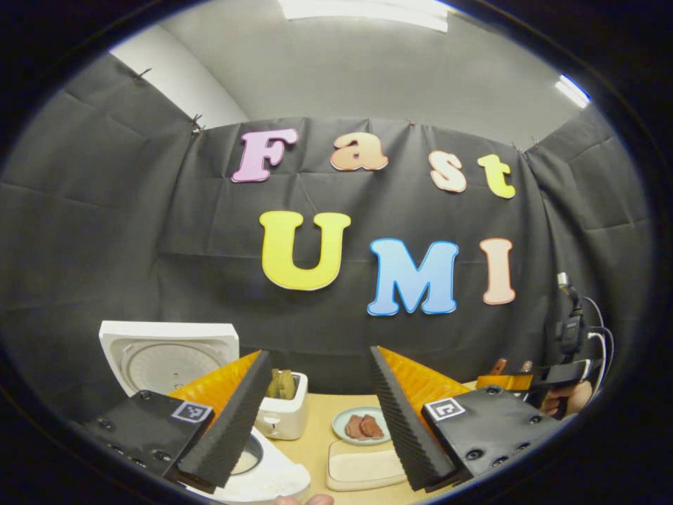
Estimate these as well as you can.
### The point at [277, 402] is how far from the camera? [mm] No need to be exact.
~431 mm

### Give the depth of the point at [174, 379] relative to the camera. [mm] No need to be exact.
~282 mm

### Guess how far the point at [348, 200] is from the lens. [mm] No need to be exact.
~877 mm

